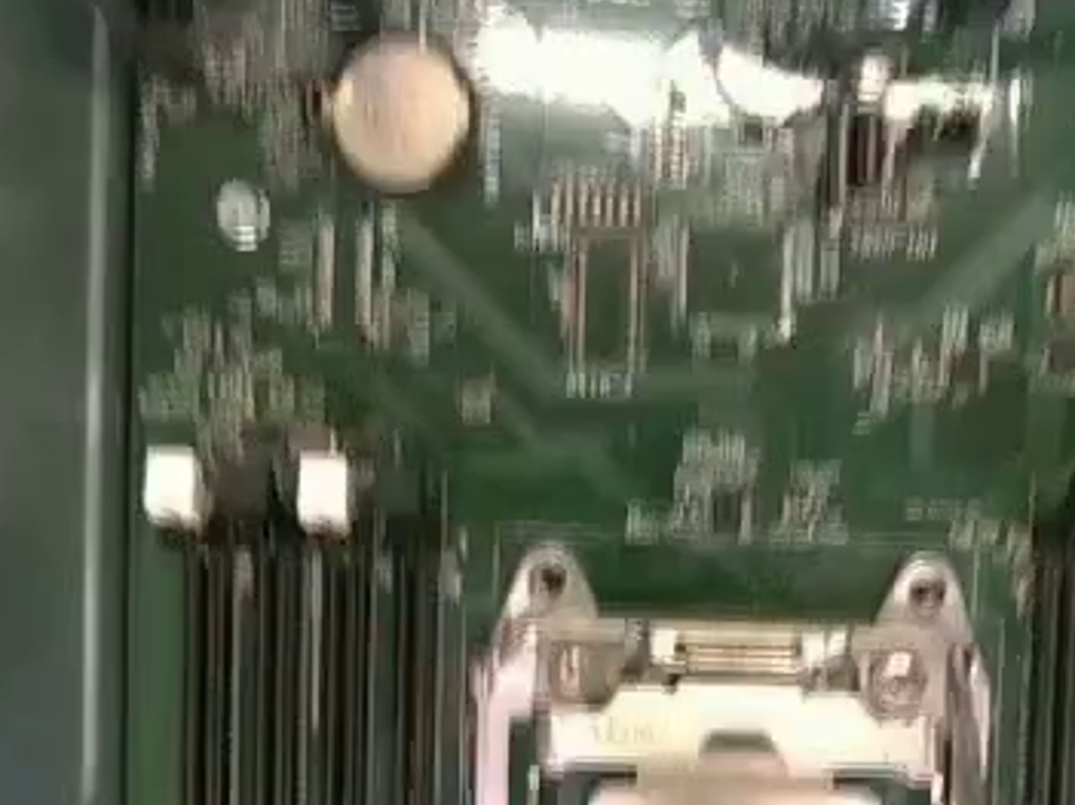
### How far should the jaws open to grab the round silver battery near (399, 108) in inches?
0.8 in

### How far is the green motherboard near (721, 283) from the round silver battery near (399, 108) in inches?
2.1 in

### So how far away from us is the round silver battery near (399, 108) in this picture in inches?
6.8 in

